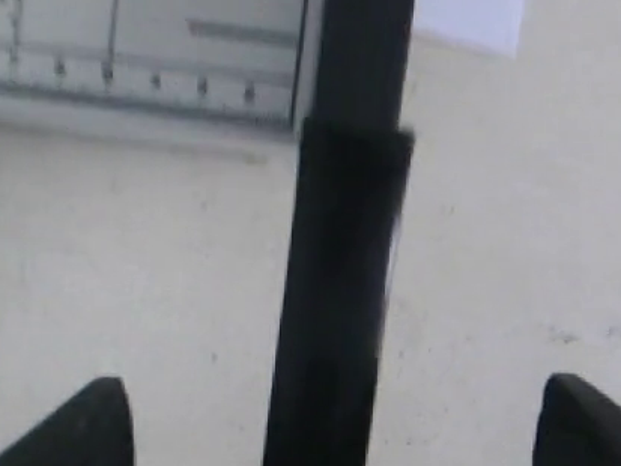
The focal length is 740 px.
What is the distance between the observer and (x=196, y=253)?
196mm

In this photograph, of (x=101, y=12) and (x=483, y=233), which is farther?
(x=483, y=233)

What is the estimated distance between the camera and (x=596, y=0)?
7.39 inches

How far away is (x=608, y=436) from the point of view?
0.095 metres

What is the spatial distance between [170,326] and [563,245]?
0.344 feet

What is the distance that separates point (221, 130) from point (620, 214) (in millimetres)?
105

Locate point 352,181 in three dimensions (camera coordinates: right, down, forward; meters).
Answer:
(0.006, -0.007, 0.105)

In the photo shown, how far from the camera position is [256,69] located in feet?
0.512

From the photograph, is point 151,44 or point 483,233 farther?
point 483,233

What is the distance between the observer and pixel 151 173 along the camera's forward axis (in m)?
0.196

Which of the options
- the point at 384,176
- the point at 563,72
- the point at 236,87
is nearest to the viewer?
the point at 384,176

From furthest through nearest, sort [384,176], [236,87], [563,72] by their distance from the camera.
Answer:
[563,72], [236,87], [384,176]

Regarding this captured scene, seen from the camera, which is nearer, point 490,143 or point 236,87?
point 236,87

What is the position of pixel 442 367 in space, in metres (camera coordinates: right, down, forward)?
(0.035, 0.035, 0.194)

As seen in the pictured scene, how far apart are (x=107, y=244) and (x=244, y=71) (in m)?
0.068

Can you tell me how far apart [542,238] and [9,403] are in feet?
0.479

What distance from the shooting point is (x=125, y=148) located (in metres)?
0.196

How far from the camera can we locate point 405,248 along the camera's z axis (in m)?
0.193

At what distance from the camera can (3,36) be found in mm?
159

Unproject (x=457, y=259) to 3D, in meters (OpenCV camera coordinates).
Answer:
(0.039, 0.007, 0.193)

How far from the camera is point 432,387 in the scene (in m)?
0.194

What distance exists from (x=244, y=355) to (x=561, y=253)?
8.7 cm

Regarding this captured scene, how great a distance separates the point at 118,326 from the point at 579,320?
0.121m
